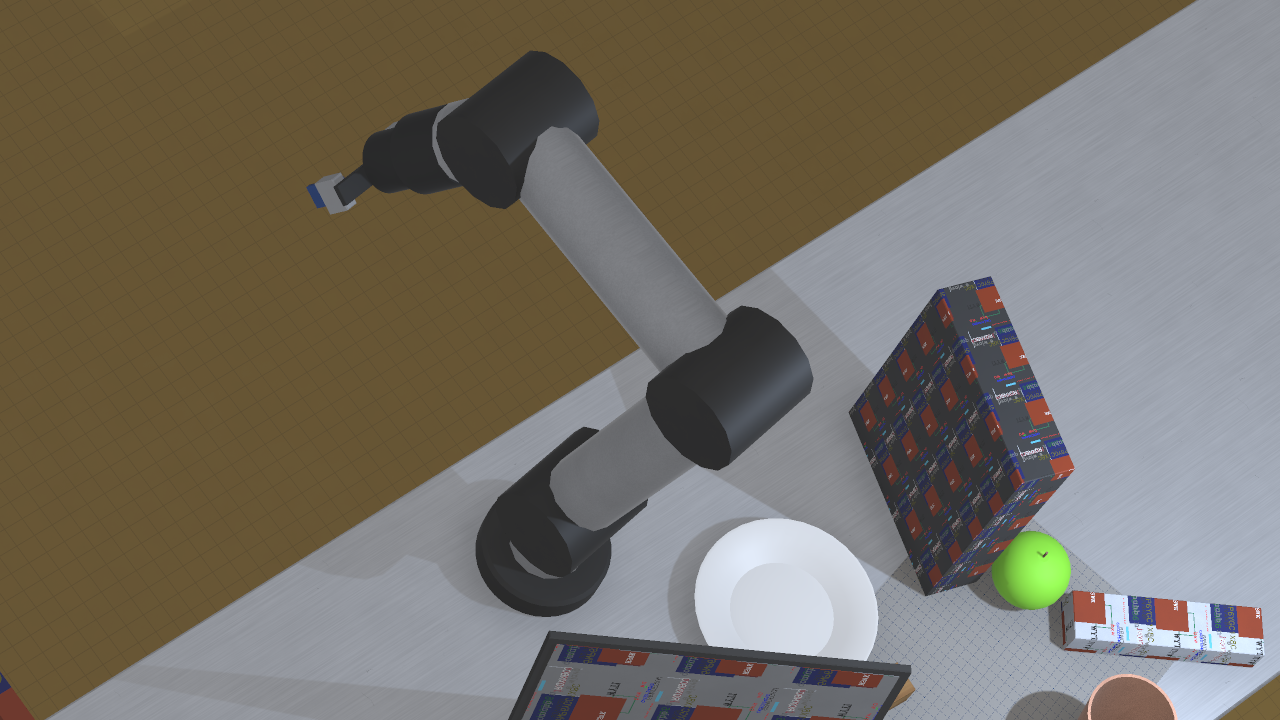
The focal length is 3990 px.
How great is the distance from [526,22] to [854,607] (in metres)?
1.285

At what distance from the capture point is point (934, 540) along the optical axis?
12.697ft

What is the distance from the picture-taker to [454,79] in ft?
15.969

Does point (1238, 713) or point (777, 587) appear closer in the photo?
point (777, 587)

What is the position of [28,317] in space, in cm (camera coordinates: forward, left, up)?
(458.9, 70.3, 4.9)

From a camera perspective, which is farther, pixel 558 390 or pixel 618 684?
pixel 558 390

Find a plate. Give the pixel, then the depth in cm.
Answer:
(786, 593), 387.7 cm

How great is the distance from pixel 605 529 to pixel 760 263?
4.019 feet

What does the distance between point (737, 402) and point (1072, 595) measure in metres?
0.713

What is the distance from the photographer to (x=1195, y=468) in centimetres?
406.0

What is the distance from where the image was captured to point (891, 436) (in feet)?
12.811

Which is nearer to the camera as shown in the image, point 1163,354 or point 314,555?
point 314,555

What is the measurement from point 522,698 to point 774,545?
0.362 meters

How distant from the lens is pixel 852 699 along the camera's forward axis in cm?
367.3

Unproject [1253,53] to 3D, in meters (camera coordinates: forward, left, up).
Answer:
(4.300, -0.660, 0.330)

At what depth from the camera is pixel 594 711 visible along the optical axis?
3672mm

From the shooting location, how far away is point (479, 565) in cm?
380.2

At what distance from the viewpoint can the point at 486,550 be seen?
148.95 inches
